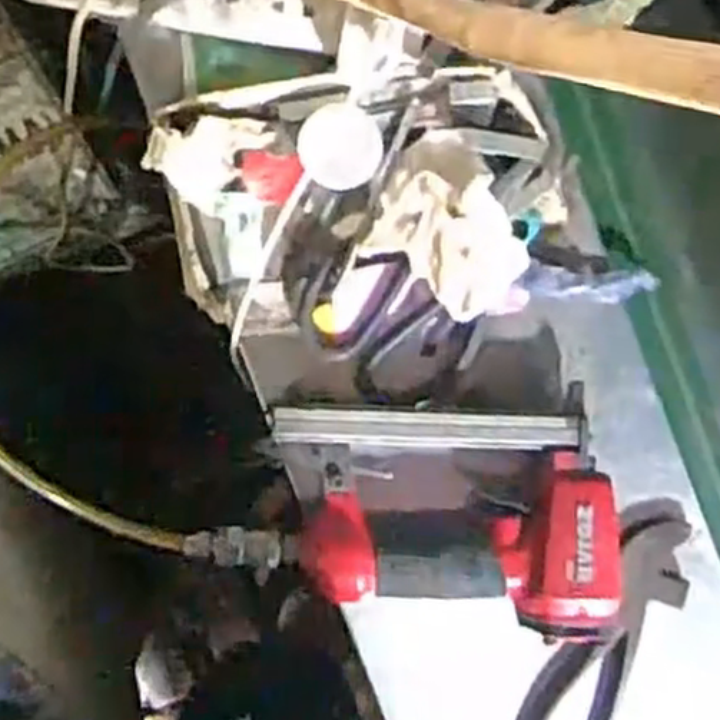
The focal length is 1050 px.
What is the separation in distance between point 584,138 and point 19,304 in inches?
15.80

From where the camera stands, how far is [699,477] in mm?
621

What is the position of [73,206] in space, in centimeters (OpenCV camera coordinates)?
(-18.6, -10.0, 68.2)

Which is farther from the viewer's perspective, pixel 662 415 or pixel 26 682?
pixel 26 682

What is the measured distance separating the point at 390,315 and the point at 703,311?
0.615ft

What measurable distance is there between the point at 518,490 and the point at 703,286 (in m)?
0.167

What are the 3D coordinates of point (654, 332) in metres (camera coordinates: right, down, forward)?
(0.173, -0.016, 0.614)

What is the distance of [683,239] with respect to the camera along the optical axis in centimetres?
60.6

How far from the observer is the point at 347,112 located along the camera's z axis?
532 millimetres

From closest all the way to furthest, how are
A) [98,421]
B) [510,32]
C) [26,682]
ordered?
1. [510,32]
2. [26,682]
3. [98,421]

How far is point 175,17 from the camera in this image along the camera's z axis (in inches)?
20.57

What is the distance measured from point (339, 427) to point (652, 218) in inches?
8.70

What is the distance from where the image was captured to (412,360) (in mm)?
580

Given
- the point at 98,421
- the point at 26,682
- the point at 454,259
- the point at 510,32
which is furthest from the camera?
the point at 98,421

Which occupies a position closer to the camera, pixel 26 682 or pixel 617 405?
pixel 617 405

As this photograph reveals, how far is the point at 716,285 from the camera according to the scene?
1.990ft

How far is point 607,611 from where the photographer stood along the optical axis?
55.2 centimetres

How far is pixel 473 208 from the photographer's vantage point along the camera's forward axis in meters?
0.542

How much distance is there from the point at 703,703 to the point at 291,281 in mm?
359

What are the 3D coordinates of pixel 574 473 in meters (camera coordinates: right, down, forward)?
(0.113, 0.059, 0.556)

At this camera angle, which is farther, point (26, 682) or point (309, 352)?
point (26, 682)

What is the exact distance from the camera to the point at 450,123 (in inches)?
21.96

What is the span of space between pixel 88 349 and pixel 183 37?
28.7 centimetres
